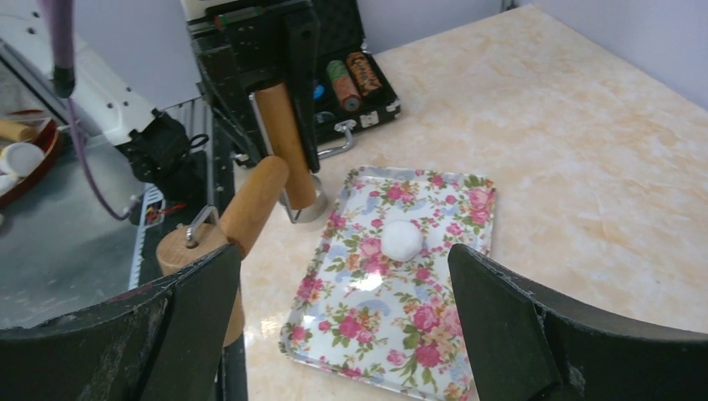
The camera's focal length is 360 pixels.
> Does reaching the white dough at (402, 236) with the camera take a longer move than reaching the wooden rolling pin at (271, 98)?
Yes.
> To stretch a string straight from the camera to one object, which needs the longer string, the wooden rolling pin or the white dough?
The white dough.
> Scanning this photo from top to bottom, which of the white dough or the wooden rolling pin do you reach last?
The white dough.
> Would the left-right distance between the wooden rolling pin and the white dough start shrinking if the wooden rolling pin rolled toward the right of the picture?
Yes.
> If a pointer moved straight across the picture from right to left, would it pass the wooden rolling pin before the white dough?
No.
